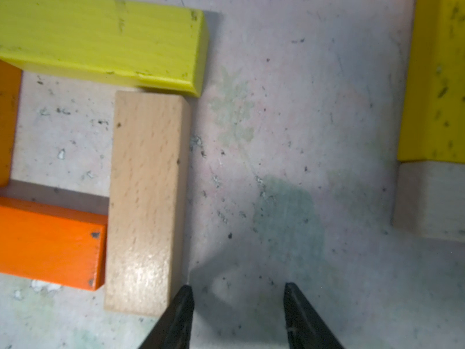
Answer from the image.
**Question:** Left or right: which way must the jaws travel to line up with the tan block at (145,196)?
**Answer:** left

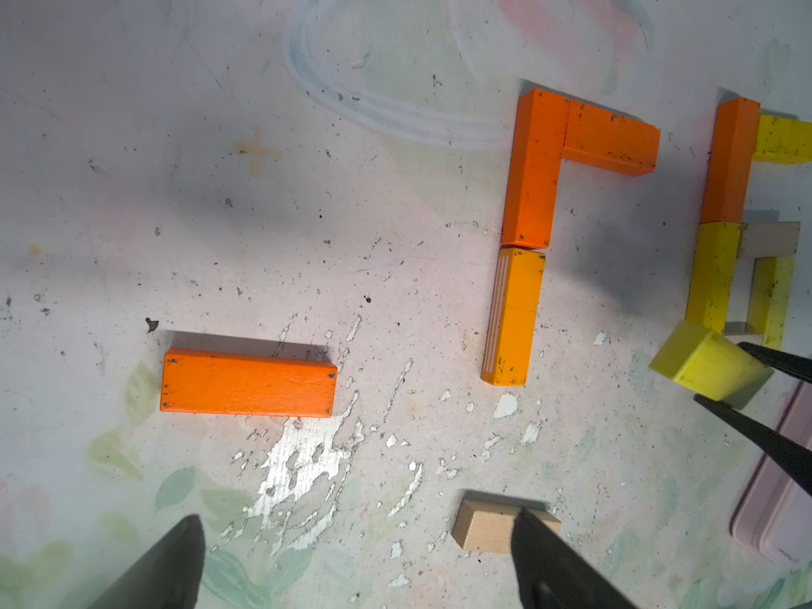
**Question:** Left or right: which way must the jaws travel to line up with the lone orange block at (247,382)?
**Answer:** left

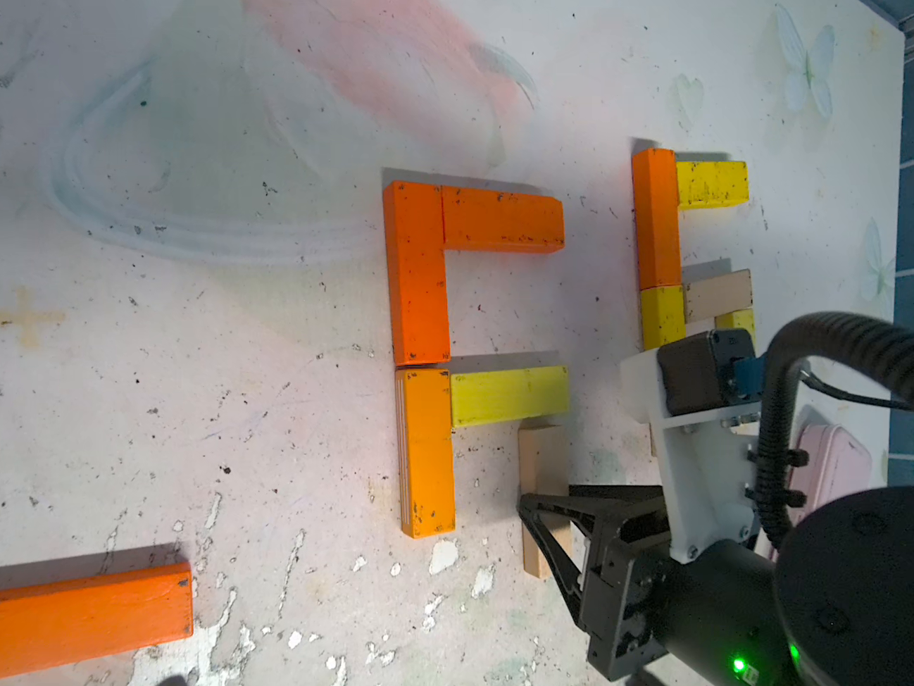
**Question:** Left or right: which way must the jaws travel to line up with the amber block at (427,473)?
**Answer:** right

